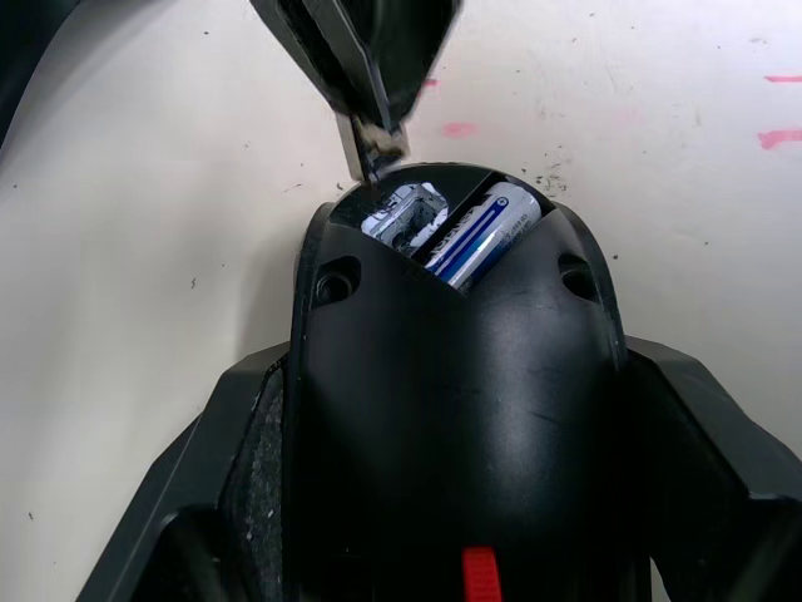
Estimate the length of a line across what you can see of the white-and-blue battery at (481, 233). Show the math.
Actual span ≈ 1.0 cm
Opposite edges: (463, 215), (501, 253)
Span in pixels = √((501 − 463)² + (253 − 215)²) = 54 px
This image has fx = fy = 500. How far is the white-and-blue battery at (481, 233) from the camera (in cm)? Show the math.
Depth = focal length × actual span / span in pixels = 500 × 1.0 / 54 = 9.3 cm
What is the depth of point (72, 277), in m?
0.120
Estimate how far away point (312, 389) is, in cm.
7.8
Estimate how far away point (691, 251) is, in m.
0.116
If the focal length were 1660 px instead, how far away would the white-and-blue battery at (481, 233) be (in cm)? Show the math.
Depth = focal length × actual span / span in pixels = 1660 × 1.0 / 54 = 30.7 cm
